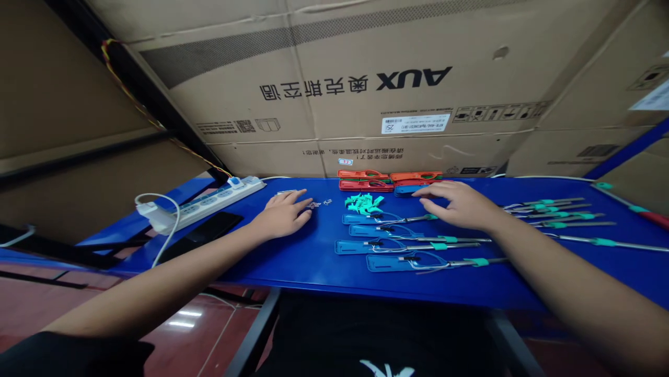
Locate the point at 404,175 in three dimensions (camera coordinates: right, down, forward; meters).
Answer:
(0.188, -0.051, 0.492)

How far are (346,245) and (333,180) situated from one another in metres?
0.300

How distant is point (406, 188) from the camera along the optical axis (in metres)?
0.447

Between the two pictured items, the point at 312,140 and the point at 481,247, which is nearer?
the point at 481,247

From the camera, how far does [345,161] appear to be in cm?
50.6

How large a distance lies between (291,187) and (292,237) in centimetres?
24.2

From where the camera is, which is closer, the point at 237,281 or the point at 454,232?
the point at 237,281

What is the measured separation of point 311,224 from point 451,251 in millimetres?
284

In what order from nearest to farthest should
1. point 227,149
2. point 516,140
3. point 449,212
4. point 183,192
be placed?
1. point 449,212
2. point 516,140
3. point 227,149
4. point 183,192

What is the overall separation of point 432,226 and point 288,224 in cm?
29.8

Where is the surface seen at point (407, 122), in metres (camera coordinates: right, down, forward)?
(0.157, -0.202, 0.390)

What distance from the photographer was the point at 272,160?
0.541m

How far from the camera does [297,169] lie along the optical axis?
561mm

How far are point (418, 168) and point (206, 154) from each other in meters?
0.663

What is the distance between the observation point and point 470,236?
1.074 ft

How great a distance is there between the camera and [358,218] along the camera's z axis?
38.9cm

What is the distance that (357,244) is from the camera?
1.081ft

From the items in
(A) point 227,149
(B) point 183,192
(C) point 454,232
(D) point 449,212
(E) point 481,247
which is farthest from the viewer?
(B) point 183,192

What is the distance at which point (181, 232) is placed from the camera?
0.395 m

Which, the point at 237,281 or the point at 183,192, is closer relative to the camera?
the point at 237,281

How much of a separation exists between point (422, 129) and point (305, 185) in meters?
0.386

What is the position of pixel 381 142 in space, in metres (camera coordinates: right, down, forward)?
(0.109, -0.159, 0.441)

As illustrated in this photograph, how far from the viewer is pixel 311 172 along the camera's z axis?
562 mm
